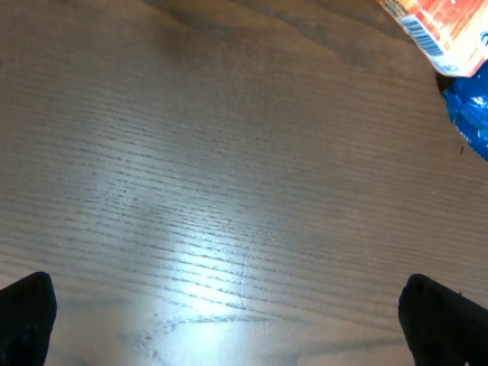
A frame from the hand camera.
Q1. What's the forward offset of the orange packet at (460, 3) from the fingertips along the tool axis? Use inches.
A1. 5 inches

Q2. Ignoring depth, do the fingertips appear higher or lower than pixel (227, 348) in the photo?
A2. higher

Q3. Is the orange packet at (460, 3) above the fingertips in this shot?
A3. yes

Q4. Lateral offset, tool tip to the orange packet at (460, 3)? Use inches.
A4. 5 inches right

